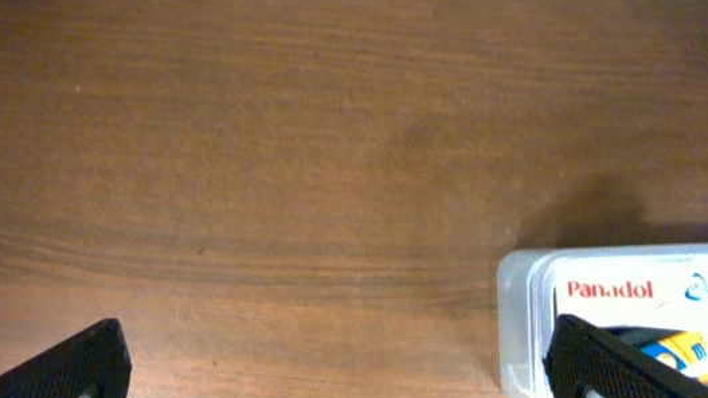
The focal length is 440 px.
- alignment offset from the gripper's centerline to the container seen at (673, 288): right 20.6 centimeters, then down 10.3 centimeters
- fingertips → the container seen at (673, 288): 27.1 centimeters
